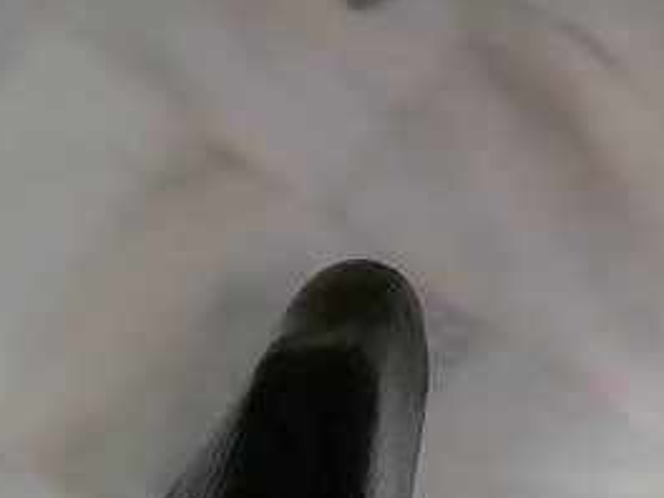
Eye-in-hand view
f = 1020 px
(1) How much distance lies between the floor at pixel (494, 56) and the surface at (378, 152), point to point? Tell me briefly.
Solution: Just about 11.4 centimetres.
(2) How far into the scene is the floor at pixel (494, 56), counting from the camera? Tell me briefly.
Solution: Estimated at 74.9 centimetres.
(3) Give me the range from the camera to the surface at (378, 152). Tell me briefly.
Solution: 74.2 centimetres from the camera.
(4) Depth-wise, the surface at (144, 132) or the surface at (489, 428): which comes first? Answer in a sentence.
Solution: The surface at (489, 428) is the nearer one.
